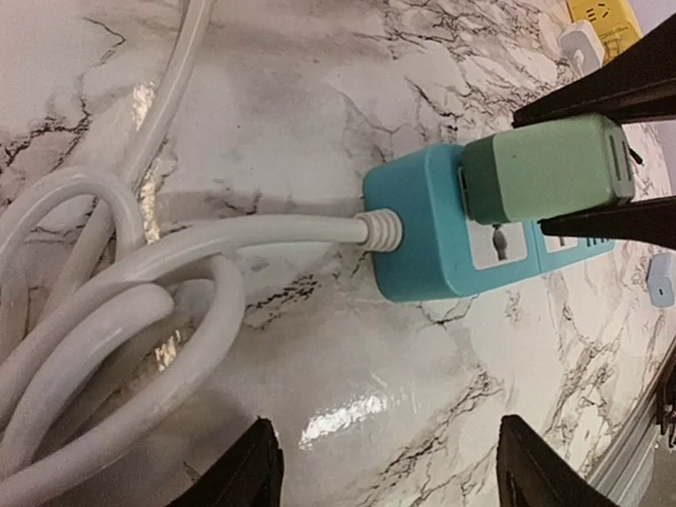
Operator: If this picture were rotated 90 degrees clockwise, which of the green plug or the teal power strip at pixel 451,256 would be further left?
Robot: the teal power strip
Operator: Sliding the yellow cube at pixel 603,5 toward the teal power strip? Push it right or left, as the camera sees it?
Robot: left
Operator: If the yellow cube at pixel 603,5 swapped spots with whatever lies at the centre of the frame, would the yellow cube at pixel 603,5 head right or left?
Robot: left
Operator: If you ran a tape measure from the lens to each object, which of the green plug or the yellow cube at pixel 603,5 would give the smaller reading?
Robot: the green plug
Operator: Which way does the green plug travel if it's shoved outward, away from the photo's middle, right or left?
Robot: right
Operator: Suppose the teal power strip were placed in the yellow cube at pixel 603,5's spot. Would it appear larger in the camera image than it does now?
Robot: no
